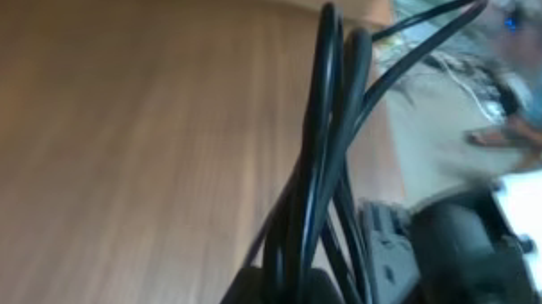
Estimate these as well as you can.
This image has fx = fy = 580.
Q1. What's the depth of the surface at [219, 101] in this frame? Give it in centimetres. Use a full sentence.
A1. Along the camera's viewing axis, the surface at [219, 101] is 66.0 centimetres out.

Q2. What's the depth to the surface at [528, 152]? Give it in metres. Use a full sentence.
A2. Relative to the camera, the surface at [528, 152] sits at a depth of 2.044 metres.

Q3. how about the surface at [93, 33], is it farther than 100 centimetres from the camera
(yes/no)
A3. no

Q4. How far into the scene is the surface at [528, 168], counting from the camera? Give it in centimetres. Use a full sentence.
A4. The distance from the camera to the surface at [528, 168] is 199.6 centimetres.

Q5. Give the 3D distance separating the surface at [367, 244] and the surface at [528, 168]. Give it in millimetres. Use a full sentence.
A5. The distance from the surface at [367, 244] to the surface at [528, 168] is 1655 millimetres.

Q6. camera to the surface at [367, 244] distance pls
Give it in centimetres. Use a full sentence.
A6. The camera sees the surface at [367, 244] at a depth of 54.8 centimetres.

